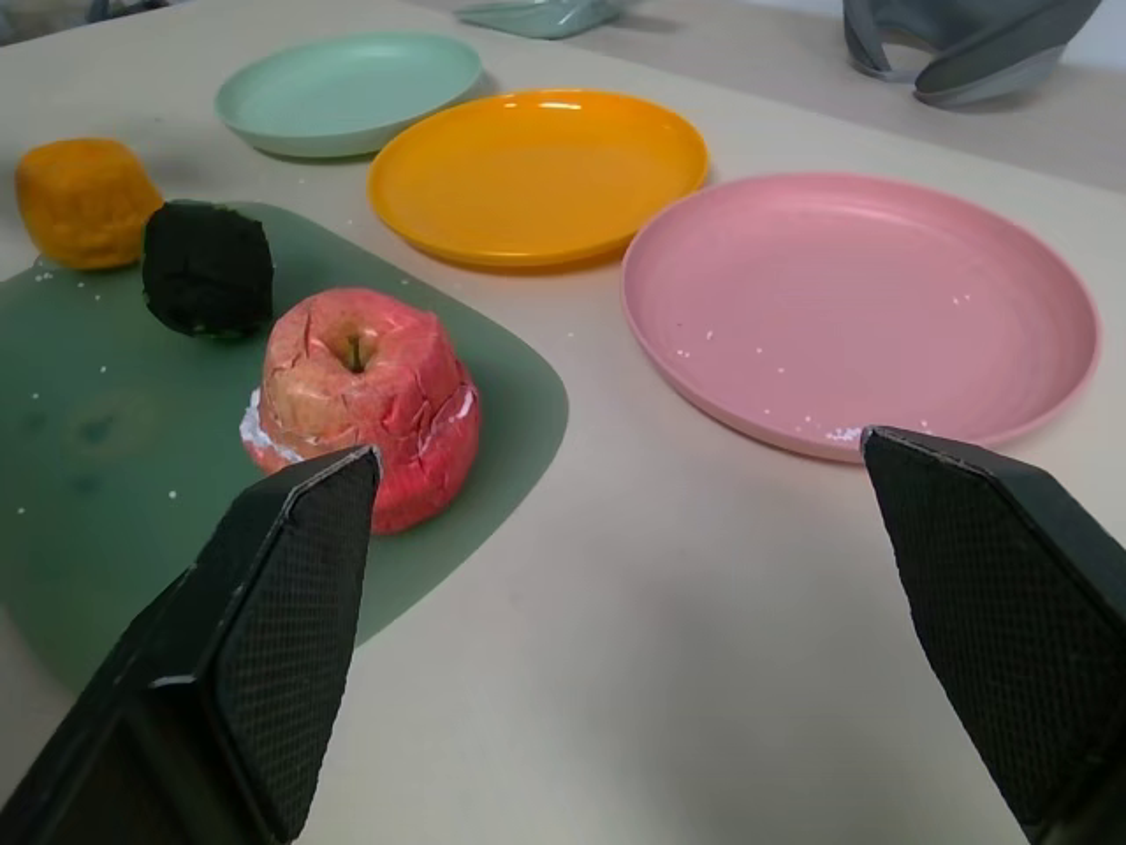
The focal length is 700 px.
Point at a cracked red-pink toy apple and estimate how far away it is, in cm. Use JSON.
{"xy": [361, 423], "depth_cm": 20.2}
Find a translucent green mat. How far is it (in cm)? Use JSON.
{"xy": [106, 474], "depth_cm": 27.2}
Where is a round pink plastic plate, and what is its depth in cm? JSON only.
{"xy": [864, 307], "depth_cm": 31.6}
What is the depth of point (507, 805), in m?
0.18
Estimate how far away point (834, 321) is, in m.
0.31
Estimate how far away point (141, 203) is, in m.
0.36
